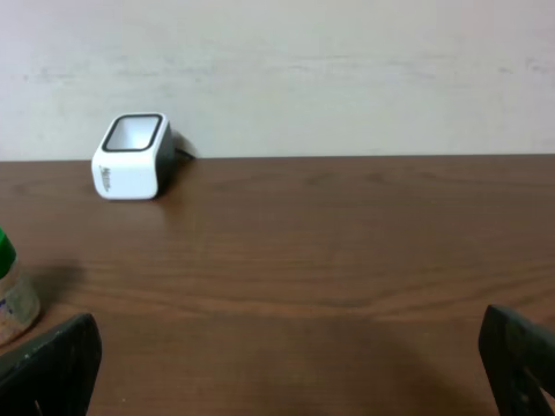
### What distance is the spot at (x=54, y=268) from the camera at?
I'd estimate 39.5 centimetres.

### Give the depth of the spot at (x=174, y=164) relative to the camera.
Around 58.5 centimetres.

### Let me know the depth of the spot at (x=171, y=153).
The spot at (x=171, y=153) sits about 56.5 centimetres away.

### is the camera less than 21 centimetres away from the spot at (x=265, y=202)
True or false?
false

